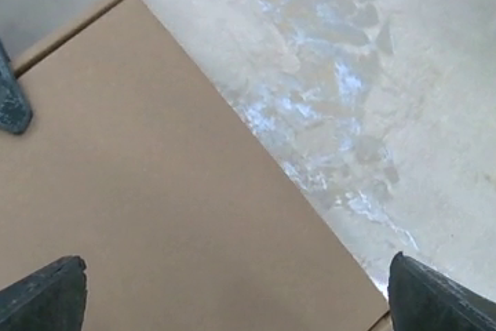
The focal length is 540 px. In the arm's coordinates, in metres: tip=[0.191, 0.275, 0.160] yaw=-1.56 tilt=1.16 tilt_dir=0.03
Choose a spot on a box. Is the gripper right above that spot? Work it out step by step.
Box: at (230, 305)
Spot straight below the gripper: (245, 303)
Gap right in the picture ≈ -0.007 m
Gap up in the picture ≈ -0.001 m
Picture right, in the arm's axes = (cos(yaw), sin(yaw)) = (cos(-1.56), sin(-1.56)) = (0.011, -1.000)
Picture up, in the arm's axes = (-sin(yaw), cos(yaw)) = (1.000, 0.011)
Move = gap right × picture right + gap up × picture up = -0.007 × (0.011, -1.000) + (-0.001) × (1.000, 0.011) = (-0.001, 0.007) m
Goal = tip + move = (0.191, 0.275) + (-0.001, 0.007) = (0.190, 0.282) m
Length of the move = √((-0.001)² + 0.007²) = 0.007 m
Lined up (within 0.02 m)? 0.007 < 0.02, so yes
